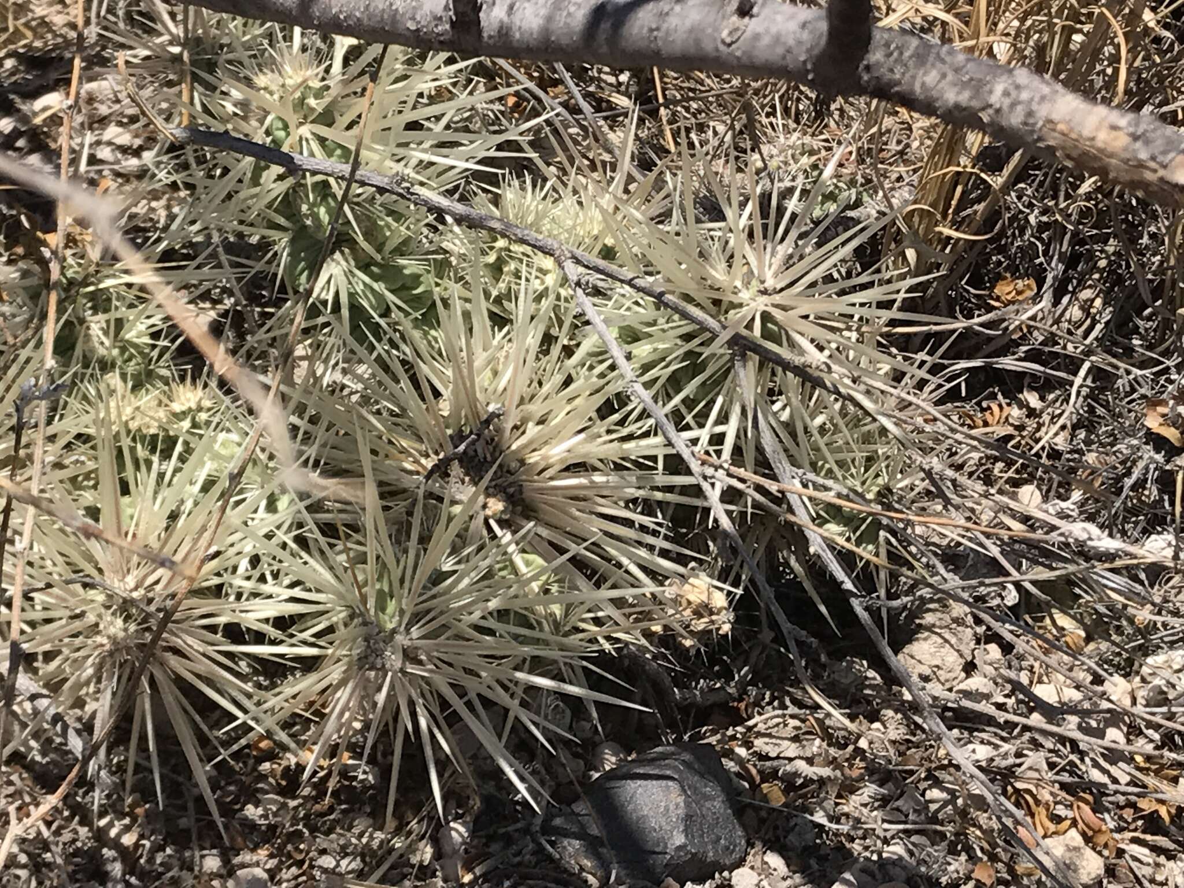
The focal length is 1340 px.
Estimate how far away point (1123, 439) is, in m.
0.40
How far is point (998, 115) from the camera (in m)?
0.20
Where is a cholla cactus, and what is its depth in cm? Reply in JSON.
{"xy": [135, 592], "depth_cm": 28.2}
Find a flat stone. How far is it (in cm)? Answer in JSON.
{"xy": [940, 644], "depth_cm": 37.9}
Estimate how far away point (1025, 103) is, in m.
0.20
